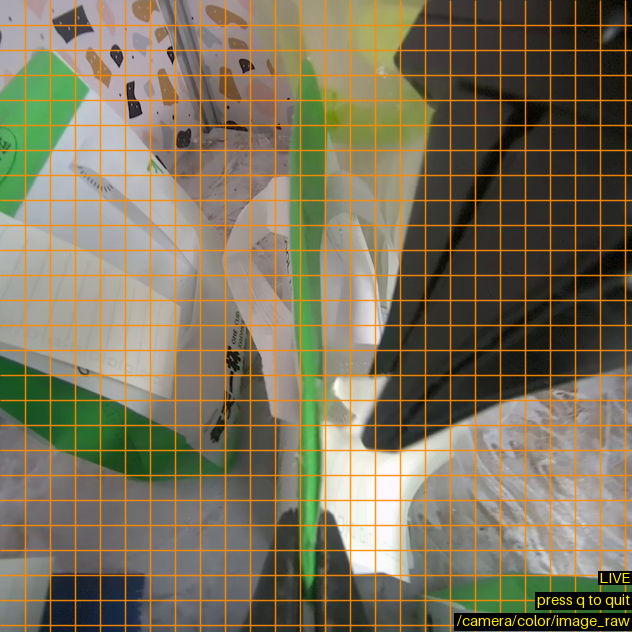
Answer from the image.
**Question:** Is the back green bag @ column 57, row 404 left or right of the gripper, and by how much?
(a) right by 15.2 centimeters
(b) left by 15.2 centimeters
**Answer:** b

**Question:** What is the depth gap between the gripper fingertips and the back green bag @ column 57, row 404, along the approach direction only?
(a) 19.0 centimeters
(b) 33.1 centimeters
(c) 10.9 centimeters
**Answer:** c

